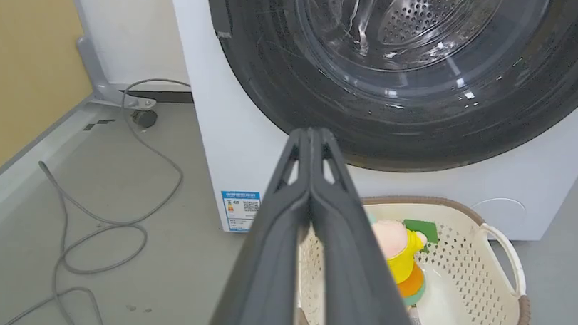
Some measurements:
depth reading for the point at (425, 161)	50.5 centimetres
lens-to-point at (544, 150) distance	50.9 centimetres
the point at (355, 68)/the point at (128, 275) farther from lens	the point at (128, 275)
